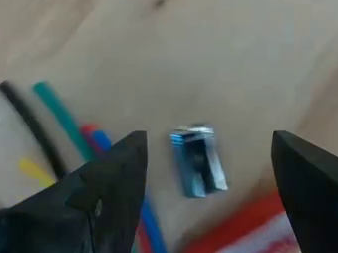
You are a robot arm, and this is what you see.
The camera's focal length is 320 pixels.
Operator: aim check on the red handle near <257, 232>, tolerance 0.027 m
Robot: nope
